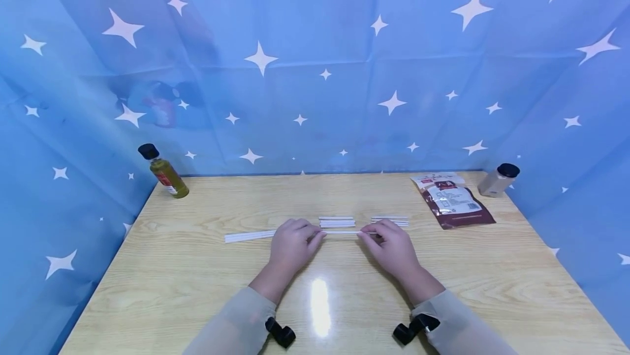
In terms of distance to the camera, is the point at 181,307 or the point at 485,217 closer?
the point at 181,307

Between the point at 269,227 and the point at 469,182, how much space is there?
1.923 feet

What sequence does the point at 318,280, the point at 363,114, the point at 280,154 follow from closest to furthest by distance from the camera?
the point at 318,280 → the point at 363,114 → the point at 280,154

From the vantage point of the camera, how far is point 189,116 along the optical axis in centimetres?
55.2

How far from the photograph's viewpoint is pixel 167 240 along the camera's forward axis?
55.8cm

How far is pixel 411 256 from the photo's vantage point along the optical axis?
44.8cm

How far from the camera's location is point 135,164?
23.80 inches

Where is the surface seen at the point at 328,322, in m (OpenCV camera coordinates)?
(0.037, 0.298, 0.430)

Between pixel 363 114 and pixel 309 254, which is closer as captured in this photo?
pixel 309 254

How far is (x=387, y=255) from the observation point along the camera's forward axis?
45.7cm

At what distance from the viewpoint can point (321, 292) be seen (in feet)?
1.543

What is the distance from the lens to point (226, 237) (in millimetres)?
556

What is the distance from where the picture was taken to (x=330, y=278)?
0.488 meters

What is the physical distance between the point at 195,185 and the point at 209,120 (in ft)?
0.771

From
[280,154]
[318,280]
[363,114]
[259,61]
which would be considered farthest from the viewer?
[280,154]

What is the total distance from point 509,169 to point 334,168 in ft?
1.420

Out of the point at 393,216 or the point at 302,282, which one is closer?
the point at 302,282

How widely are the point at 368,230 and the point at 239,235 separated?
30.5 cm

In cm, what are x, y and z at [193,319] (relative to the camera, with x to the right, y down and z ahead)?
(-21.8, 29.8, 44.0)

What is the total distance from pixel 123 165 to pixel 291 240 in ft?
1.560

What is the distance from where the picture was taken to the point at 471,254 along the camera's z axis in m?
0.517

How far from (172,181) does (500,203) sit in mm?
867

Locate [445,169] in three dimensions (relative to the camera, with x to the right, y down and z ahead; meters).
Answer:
(0.416, -0.027, 0.704)
